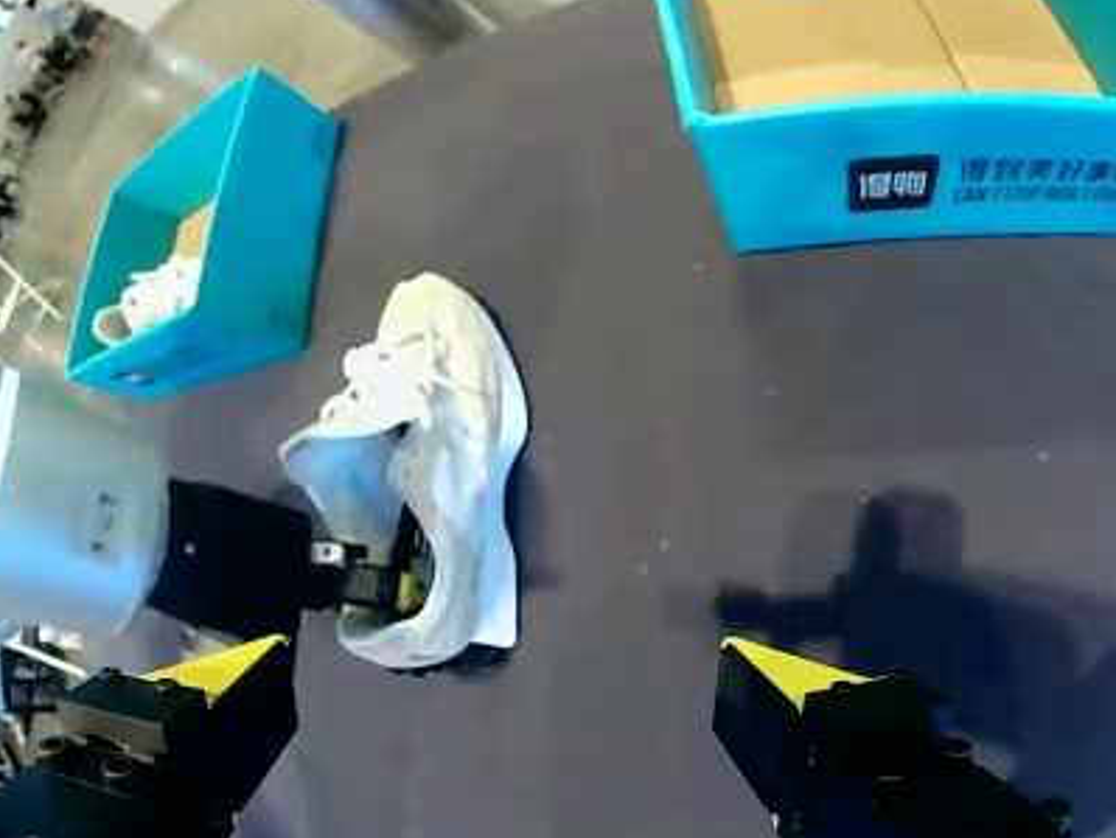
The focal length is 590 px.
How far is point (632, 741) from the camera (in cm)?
34.7
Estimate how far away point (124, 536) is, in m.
0.18
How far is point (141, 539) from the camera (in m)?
0.18
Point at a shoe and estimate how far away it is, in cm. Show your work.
Pixel: (447, 421)
Endpoints: (305, 491), (518, 455)
Size in the image = sqrt((518 - 305)^2 + (491 - 455)^2) = 216 px
Real size: about 14.8 cm
Depth = focal length * real size / size in the image = 590 * 14.8 / 216 = 40.4 cm
